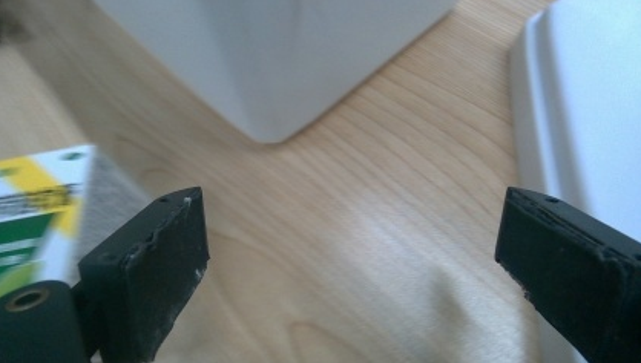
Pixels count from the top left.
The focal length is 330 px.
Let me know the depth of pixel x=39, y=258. 3.6 inches.
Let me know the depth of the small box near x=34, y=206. 3.9 inches.
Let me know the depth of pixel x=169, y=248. 2.8 inches.
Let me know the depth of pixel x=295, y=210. 5.7 inches.
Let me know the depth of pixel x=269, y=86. 4.8 inches.
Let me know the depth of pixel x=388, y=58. 6.9 inches.
